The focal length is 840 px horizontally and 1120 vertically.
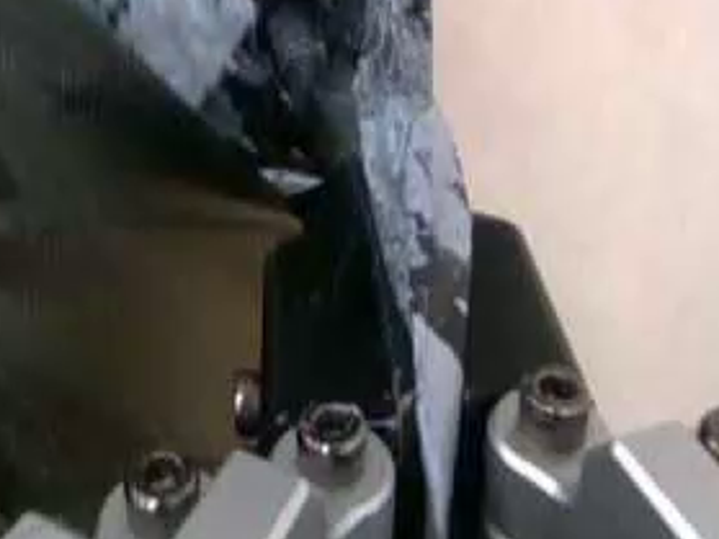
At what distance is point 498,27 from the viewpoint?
0.352m

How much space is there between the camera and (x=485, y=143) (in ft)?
1.279

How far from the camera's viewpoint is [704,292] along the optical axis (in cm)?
38.3

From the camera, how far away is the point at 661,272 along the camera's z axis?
38.7 cm
